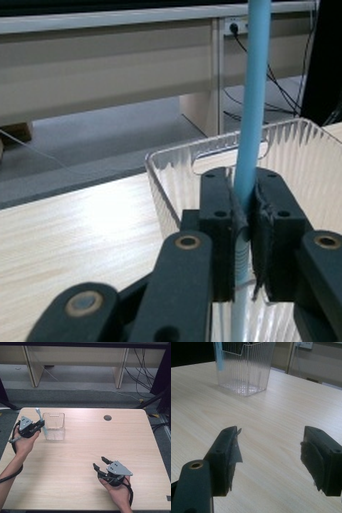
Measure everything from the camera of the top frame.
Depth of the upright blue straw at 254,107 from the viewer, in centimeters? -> 8.8 cm.
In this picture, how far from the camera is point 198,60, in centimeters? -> 155.2 cm.
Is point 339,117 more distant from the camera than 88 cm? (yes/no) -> Yes.
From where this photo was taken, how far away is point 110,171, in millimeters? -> 1696 mm.
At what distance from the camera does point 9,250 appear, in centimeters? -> 28.9 cm.
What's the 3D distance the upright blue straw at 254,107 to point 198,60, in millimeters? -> 1565 mm.
